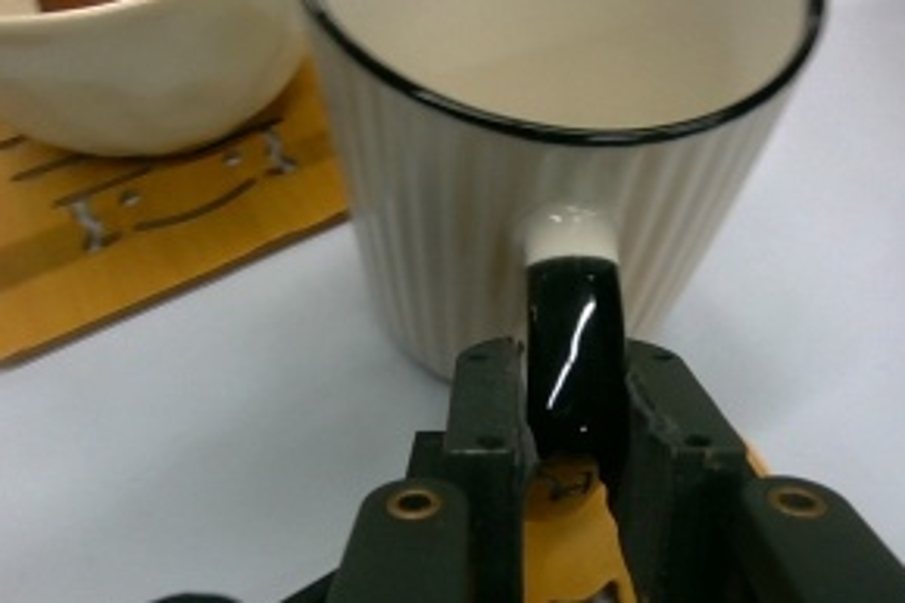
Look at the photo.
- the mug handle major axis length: 3 cm
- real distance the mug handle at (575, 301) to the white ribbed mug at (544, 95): 8 cm
